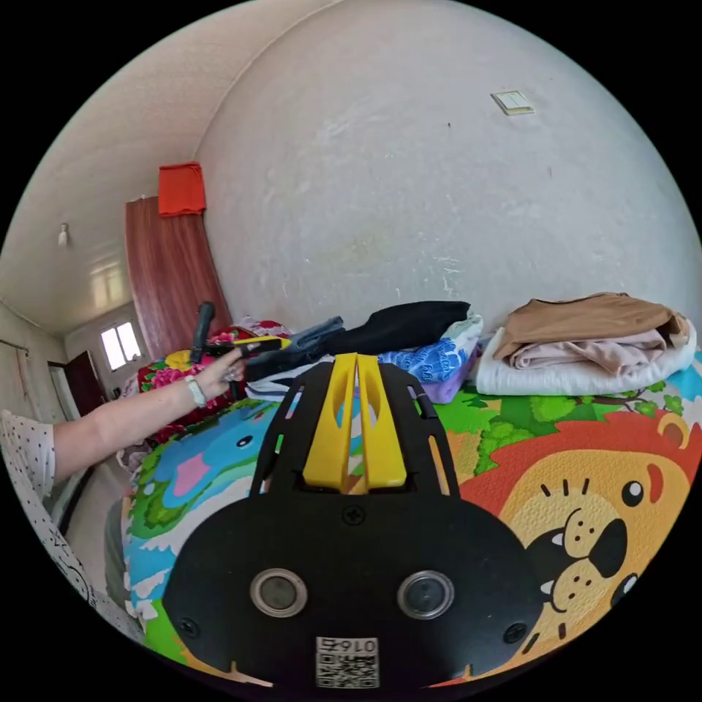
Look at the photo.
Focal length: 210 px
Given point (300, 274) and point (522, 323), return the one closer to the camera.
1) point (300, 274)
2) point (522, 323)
2
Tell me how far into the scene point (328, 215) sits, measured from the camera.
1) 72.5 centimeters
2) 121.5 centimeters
1
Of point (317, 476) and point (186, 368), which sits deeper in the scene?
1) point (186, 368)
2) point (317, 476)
1
